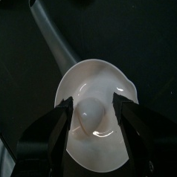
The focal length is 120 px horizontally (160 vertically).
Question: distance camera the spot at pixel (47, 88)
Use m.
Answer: 0.201 meters

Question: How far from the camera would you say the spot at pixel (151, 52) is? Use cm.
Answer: 14.6 centimeters

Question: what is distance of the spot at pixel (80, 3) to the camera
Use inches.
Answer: 6.7 inches

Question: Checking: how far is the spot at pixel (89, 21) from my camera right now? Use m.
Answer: 0.169 meters

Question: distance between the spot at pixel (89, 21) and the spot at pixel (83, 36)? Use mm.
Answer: 19 millimeters

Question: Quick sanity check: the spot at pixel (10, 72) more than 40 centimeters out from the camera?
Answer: No

